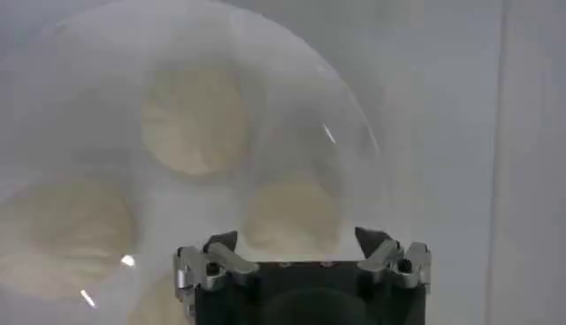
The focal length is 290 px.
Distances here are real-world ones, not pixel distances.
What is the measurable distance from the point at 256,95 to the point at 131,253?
0.15m

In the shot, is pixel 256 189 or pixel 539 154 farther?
pixel 539 154

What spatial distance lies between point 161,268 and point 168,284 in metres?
0.01

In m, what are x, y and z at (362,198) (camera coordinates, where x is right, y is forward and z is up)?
(0.068, 0.254, -0.028)

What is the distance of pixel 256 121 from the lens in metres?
0.23

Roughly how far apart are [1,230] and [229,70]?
7.45 inches

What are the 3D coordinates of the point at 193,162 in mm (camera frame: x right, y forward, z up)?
(-71, 224, 4)

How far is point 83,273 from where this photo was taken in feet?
0.67

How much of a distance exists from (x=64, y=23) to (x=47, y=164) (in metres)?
0.10

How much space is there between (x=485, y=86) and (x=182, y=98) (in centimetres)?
30.5

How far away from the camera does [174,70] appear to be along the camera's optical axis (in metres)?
0.21

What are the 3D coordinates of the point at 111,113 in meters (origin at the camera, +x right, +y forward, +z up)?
(-0.125, 0.207, 0.038)

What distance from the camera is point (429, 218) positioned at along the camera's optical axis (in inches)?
11.22

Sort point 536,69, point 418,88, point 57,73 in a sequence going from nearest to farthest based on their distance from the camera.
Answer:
point 57,73 < point 418,88 < point 536,69

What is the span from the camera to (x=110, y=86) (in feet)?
0.67

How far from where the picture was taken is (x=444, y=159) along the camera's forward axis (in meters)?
0.29

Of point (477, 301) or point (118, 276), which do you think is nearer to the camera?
point (118, 276)

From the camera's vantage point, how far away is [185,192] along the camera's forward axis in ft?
0.73

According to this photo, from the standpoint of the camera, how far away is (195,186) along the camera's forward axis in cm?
22.5

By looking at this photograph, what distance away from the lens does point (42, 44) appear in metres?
0.18

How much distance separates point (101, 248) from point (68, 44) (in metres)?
0.14

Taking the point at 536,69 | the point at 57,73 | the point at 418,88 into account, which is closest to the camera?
the point at 57,73
